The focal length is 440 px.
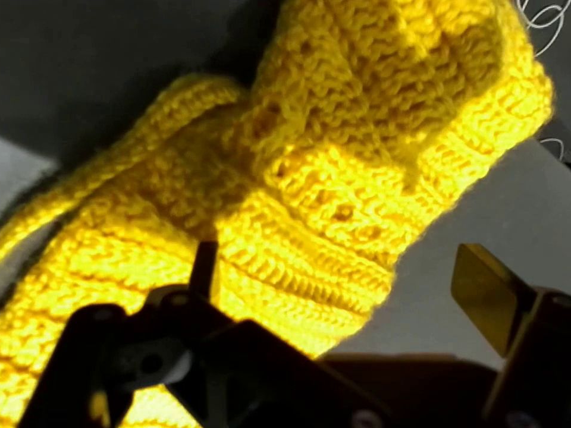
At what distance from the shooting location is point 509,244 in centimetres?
31.9

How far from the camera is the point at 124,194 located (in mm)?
147

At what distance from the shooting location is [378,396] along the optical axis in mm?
82

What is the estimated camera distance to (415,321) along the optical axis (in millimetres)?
329

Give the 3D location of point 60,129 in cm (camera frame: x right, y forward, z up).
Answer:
(-7.6, 14.3, 2.9)

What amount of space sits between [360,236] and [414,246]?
82 mm

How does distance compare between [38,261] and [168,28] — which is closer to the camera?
[168,28]

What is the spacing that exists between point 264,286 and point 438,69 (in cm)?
10.5

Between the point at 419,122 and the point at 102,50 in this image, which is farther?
the point at 419,122

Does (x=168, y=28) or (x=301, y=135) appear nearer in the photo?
(x=168, y=28)

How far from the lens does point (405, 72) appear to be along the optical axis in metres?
0.160

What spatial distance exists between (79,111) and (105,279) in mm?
63

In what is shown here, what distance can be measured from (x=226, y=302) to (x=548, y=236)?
27.2 cm

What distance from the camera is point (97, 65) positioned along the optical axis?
0.449 ft

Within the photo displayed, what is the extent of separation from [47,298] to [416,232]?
0.167 meters

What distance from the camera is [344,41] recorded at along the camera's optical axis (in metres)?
0.153

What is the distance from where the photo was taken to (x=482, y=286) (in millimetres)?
147

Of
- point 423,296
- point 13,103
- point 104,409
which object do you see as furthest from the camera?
point 423,296

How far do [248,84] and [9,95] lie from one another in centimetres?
8.0

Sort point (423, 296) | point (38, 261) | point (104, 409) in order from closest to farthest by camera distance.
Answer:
point (104, 409) < point (38, 261) < point (423, 296)

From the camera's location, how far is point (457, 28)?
15.5cm

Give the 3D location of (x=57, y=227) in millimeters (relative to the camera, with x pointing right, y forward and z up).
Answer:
(-85, 158, -5)

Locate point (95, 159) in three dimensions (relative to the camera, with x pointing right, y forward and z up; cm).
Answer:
(-6.5, 14.6, 1.9)
